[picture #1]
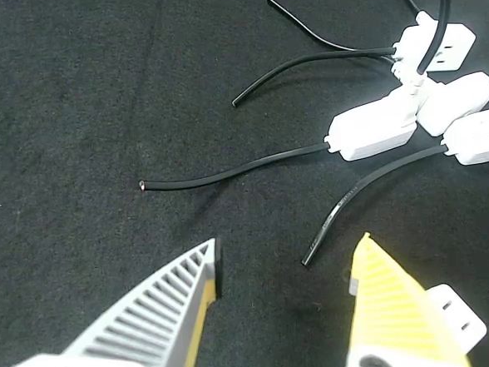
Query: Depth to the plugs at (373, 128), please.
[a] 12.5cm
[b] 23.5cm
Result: [b] 23.5cm
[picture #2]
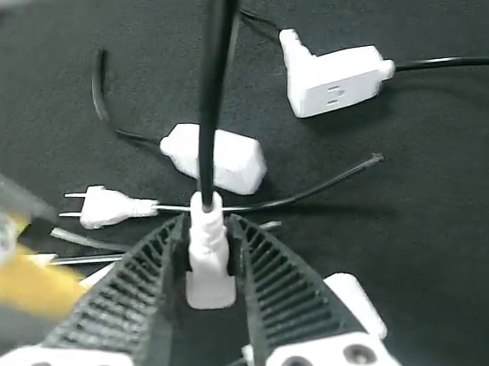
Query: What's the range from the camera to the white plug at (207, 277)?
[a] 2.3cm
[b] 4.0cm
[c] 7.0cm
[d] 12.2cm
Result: [d] 12.2cm
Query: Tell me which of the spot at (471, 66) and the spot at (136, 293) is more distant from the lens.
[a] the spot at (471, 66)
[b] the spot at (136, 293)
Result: [a] the spot at (471, 66)
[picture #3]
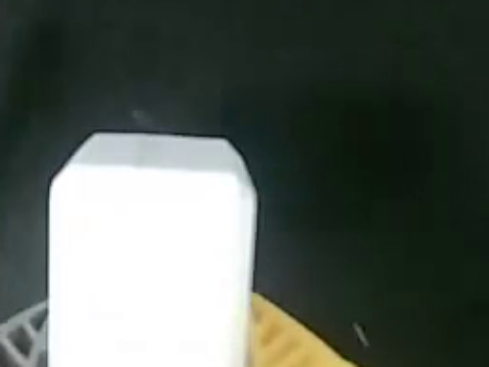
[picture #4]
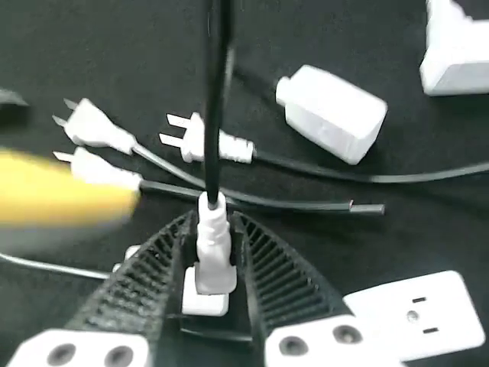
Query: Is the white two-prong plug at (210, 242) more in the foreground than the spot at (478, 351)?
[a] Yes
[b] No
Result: [a] Yes
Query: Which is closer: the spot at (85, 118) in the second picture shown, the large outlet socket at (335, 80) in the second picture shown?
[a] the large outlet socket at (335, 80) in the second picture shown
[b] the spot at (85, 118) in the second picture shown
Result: [a] the large outlet socket at (335, 80) in the second picture shown
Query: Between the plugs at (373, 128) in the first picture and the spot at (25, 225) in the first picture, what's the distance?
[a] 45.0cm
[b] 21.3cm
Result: [b] 21.3cm
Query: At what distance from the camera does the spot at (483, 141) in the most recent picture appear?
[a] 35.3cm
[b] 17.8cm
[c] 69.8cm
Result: [b] 17.8cm
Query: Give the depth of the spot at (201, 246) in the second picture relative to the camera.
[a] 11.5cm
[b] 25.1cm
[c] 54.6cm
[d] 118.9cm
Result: [a] 11.5cm
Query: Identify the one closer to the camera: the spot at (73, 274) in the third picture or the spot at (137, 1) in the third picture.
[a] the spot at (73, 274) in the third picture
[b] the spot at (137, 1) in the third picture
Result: [a] the spot at (73, 274) in the third picture
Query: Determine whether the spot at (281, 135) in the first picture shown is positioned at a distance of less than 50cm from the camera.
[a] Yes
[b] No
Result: [a] Yes
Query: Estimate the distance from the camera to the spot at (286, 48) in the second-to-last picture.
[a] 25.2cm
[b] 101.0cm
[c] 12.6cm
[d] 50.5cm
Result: [c] 12.6cm
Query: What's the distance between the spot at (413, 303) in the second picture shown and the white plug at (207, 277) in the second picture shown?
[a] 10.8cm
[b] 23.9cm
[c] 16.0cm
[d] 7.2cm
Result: [a] 10.8cm
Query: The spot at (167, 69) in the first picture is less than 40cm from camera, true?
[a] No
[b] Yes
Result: [b] Yes
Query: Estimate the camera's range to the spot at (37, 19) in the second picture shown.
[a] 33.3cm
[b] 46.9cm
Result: [a] 33.3cm
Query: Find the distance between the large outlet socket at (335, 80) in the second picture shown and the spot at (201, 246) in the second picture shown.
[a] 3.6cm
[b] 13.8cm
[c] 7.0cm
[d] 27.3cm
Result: [b] 13.8cm
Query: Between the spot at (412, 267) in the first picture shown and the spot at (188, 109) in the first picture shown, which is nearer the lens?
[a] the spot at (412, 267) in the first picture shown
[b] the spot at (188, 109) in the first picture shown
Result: [a] the spot at (412, 267) in the first picture shown
